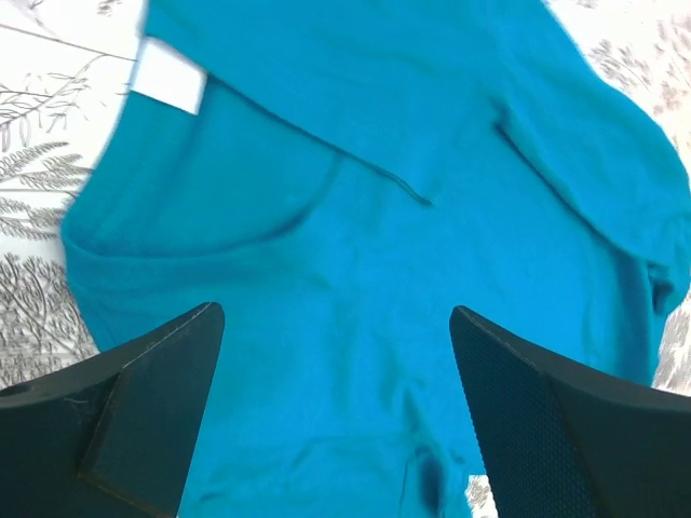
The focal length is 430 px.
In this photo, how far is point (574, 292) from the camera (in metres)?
0.36

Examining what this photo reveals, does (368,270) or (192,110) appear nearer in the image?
(192,110)

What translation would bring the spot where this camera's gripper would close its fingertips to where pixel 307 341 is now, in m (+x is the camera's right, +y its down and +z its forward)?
(-0.015, 0.024, 0.079)

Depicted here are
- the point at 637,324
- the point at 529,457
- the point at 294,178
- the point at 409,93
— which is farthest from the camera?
the point at 637,324

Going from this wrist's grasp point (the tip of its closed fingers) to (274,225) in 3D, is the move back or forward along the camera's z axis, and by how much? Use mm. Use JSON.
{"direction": "forward", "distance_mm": 54}

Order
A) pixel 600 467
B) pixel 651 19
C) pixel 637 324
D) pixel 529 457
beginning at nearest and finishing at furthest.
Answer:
pixel 600 467 < pixel 529 457 < pixel 651 19 < pixel 637 324

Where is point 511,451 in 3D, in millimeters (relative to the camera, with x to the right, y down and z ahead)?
(40, 43, 96)

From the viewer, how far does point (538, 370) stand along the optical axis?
86 millimetres

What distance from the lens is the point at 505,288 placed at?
0.31 meters

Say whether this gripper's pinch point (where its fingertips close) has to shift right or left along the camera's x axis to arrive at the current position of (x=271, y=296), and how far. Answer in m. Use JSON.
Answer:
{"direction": "left", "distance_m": 0.031}

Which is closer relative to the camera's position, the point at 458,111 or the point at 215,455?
the point at 215,455

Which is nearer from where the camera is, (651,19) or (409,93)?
(409,93)

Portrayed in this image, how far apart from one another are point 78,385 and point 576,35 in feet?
1.17

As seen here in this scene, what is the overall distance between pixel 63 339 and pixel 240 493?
0.407 feet

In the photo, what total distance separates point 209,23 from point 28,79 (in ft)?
0.23

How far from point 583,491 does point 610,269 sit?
1.259 ft

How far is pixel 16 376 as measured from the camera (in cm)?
16.3

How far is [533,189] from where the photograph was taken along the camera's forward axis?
0.993 feet

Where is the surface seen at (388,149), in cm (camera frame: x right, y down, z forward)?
(2.7, -6.0, 22.5)

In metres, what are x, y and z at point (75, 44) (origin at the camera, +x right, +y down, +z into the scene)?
(-0.094, -0.078, 0.150)

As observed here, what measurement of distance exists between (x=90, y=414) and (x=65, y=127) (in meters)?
0.12

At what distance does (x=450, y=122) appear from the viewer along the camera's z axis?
24.4 centimetres

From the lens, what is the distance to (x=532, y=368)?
0.09 meters

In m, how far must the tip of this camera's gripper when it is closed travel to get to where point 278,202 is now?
0.07

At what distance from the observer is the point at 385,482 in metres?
0.29

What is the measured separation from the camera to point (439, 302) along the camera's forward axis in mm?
277

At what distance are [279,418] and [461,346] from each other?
0.13 m
